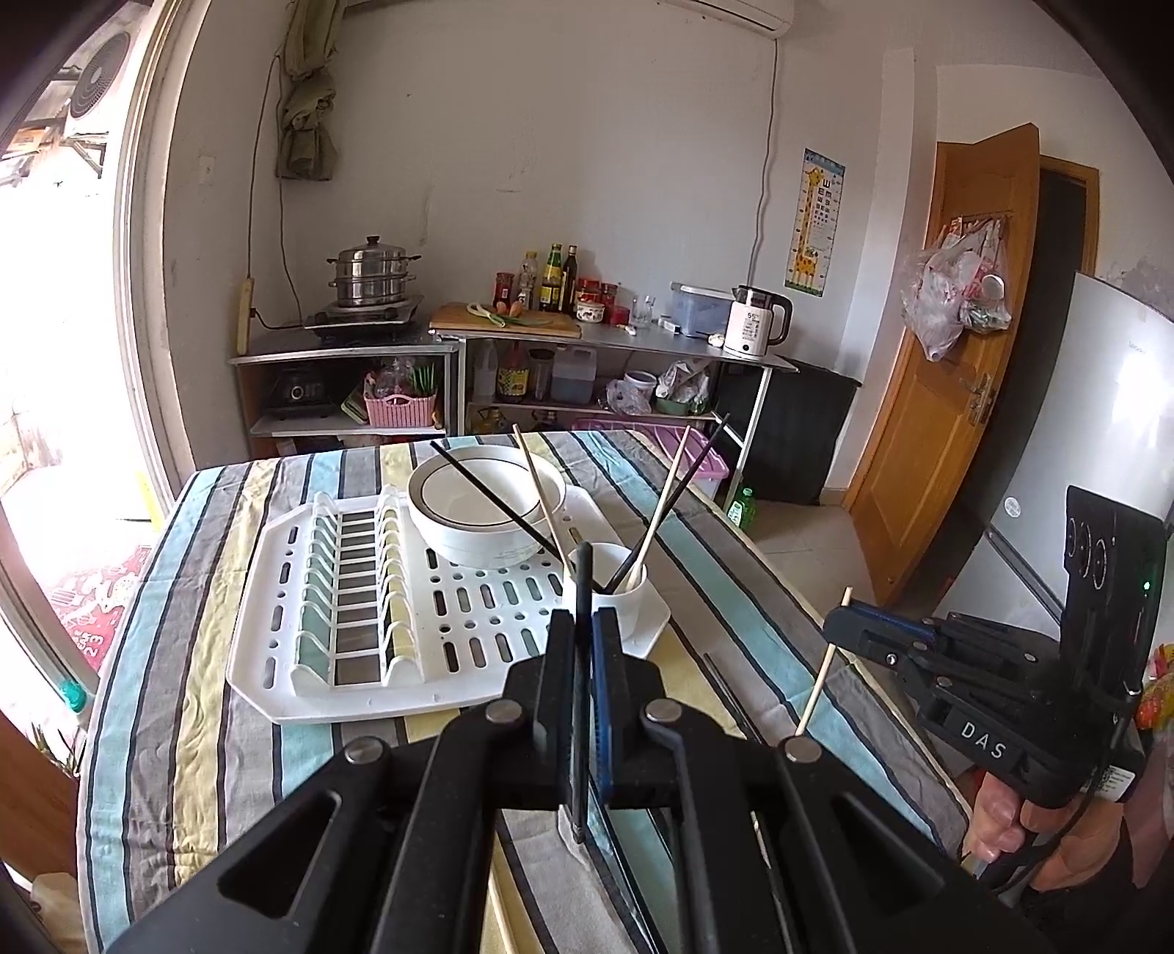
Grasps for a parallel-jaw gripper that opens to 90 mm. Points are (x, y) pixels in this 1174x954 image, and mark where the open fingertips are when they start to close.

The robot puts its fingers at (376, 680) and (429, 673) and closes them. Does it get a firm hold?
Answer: Yes

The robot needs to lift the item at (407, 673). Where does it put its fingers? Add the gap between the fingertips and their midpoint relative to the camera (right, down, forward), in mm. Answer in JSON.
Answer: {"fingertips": [[374, 677], [431, 679]], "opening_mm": 45, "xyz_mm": [-133, 131, 304]}

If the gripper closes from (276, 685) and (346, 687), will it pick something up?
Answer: Yes

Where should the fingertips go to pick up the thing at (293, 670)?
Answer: [[312, 706], [313, 627]]

